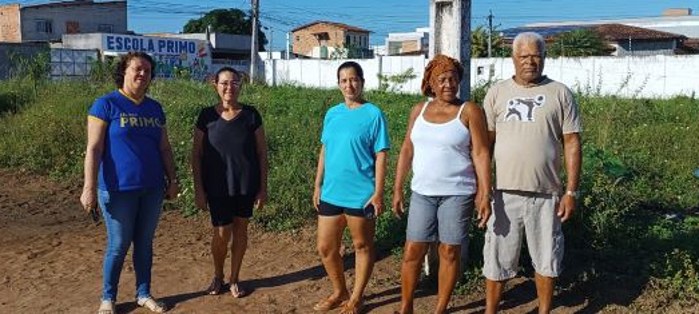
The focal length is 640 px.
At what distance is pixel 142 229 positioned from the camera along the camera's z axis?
3.79 m

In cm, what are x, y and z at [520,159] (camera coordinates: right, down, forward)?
(85, 1, 318)

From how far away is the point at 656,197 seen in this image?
241 inches

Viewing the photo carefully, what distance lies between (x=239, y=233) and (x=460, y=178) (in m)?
1.54

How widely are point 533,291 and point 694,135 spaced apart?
20.4 ft

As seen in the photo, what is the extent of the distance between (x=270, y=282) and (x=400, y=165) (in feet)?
4.73

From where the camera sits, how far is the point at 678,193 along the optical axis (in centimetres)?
639

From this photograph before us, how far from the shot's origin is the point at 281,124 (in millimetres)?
9498

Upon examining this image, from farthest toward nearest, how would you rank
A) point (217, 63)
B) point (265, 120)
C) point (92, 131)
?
point (217, 63) > point (265, 120) > point (92, 131)

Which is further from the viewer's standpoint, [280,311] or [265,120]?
[265,120]

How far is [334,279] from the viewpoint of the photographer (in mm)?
3803

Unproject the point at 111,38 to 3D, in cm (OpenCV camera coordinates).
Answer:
(-1169, -586, 3190)

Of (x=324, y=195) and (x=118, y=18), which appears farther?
(x=118, y=18)

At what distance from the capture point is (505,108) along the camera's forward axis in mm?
3227

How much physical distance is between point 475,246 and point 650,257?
45.6 inches

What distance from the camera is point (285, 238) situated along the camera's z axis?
530 centimetres

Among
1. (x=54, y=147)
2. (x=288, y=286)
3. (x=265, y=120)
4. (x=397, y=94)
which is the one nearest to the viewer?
(x=288, y=286)

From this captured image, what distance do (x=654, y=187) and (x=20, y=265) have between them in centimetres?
590

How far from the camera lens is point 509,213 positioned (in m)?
3.30

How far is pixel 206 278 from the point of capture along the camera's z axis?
4.47m

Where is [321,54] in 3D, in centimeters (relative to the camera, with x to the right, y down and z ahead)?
(-216, -796, 4962)

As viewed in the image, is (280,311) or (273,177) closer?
(280,311)

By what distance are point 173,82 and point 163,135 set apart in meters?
13.0
